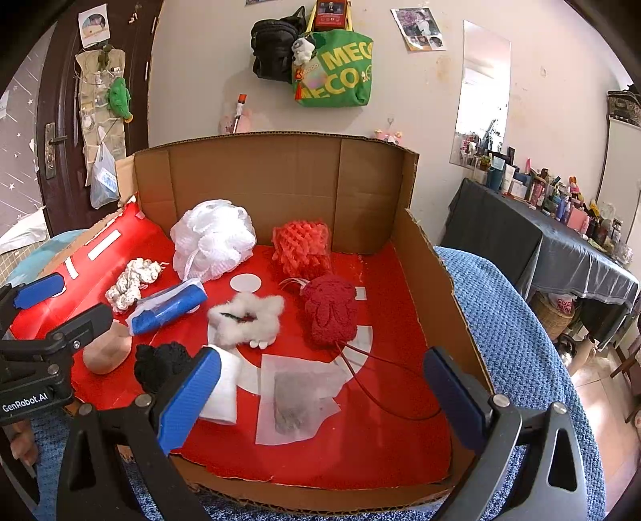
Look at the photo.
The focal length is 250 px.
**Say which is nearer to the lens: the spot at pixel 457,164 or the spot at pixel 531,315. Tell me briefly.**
The spot at pixel 531,315, it seems.

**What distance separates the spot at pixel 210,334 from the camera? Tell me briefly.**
About 178 millimetres.

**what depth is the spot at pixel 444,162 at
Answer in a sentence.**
That's 1014 millimetres.

